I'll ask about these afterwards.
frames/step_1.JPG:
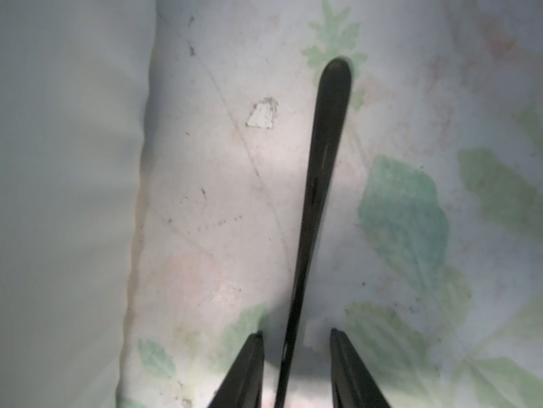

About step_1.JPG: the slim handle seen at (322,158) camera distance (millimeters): 84
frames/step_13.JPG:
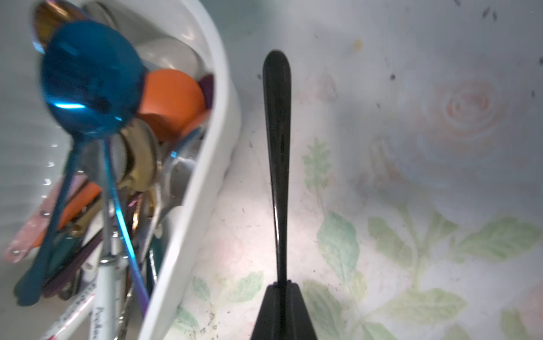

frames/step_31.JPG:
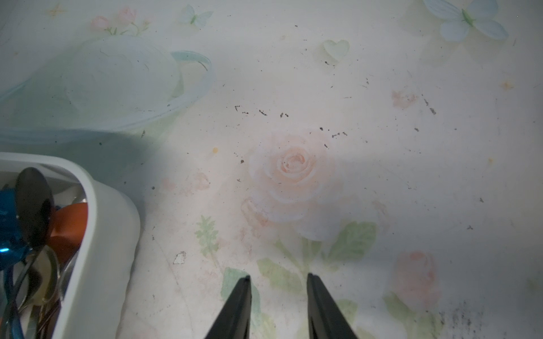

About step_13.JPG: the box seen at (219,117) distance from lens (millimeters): 88
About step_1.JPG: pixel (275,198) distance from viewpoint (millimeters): 89
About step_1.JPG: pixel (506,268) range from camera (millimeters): 79
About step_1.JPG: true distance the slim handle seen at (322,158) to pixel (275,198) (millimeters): 22
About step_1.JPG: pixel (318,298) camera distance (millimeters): 91
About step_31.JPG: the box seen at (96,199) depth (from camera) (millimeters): 129
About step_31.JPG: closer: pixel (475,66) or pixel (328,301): pixel (328,301)
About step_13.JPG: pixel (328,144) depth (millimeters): 148
